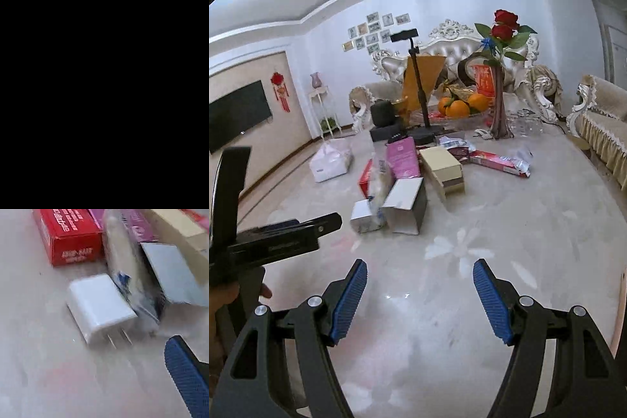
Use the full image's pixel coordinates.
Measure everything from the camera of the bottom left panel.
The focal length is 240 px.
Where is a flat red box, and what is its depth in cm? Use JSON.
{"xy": [66, 227], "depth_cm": 21.0}
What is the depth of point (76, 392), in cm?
14.5
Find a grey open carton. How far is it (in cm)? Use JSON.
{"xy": [172, 275], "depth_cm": 17.7}
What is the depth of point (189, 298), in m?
0.162
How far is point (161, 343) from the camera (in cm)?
18.1
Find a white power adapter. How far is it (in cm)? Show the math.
Pixel: (100, 309)
Edges: (73, 318), (120, 294)
Size in pixels = √((120 - 73)² + (318 - 294)²) = 53 px
True size ≈ 3.9 cm
Depth = focal length × true size / size in pixels = 240 × 3.9 / 53 = 17.7 cm
